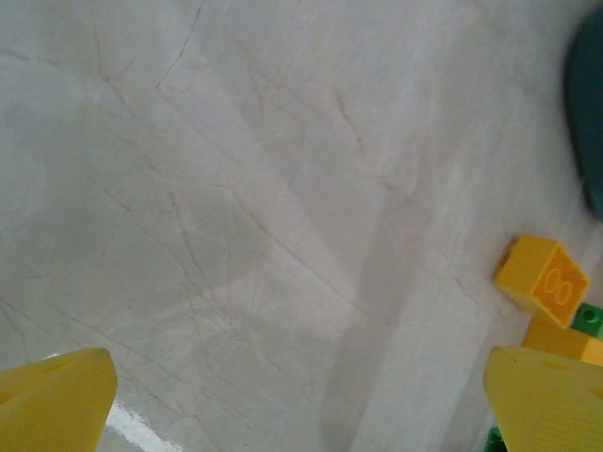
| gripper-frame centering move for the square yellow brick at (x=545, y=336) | Right by 14.8 centimeters, down by 8.2 centimeters |
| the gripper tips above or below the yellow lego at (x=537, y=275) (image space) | Below |
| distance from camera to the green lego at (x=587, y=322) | 24.4 centimeters |
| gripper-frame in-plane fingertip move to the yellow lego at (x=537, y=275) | Right by 11.9 centimeters, down by 2.9 centimeters |
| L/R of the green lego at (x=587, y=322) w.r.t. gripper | Right |
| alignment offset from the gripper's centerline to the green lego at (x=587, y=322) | Right by 19.4 centimeters, down by 9.2 centimeters |
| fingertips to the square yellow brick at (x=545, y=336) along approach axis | 9.9 centimeters |
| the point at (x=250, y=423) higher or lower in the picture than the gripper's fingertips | Lower |
